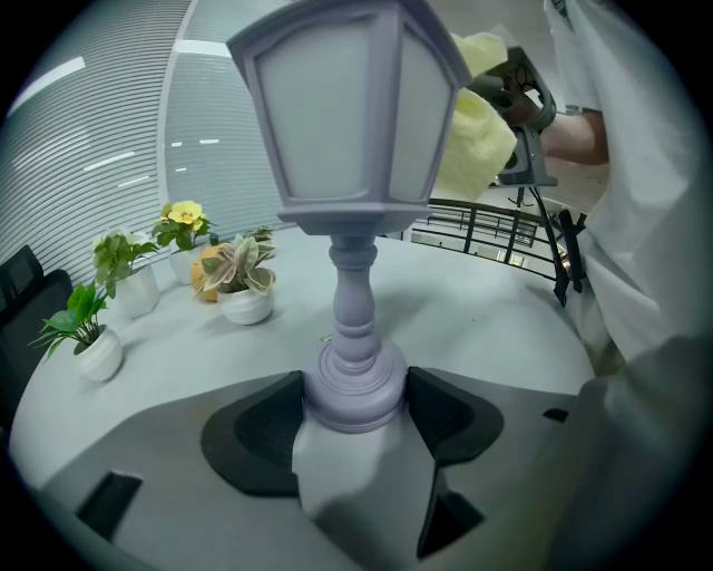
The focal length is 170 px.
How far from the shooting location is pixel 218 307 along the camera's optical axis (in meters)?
0.190

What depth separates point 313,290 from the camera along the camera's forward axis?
0.231m

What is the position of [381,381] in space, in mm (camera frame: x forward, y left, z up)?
(86, -14, -54)

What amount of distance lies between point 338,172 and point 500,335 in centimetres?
20.5

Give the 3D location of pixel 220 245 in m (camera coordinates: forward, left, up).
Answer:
(0.199, 0.197, 0.058)

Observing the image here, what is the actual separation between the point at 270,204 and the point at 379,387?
915mm

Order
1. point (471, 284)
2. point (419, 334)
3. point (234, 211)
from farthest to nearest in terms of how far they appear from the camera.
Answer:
point (234, 211) → point (471, 284) → point (419, 334)

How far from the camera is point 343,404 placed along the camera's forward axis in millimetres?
78

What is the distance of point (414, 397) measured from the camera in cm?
7.8

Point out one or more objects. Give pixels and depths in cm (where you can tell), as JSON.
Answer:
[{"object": "cloth", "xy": [479, 124]}, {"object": "lilac lantern-style lamp", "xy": [351, 146], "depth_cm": 3.3}]

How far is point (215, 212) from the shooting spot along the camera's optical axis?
0.554 m

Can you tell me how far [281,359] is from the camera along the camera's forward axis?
12.6 cm

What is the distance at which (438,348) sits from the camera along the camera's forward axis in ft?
0.445

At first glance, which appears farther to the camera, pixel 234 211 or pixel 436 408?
pixel 234 211

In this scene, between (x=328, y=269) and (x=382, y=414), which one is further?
(x=328, y=269)

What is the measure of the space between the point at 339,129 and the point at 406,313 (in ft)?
0.575

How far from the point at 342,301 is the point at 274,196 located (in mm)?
909

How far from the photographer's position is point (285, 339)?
0.481 feet
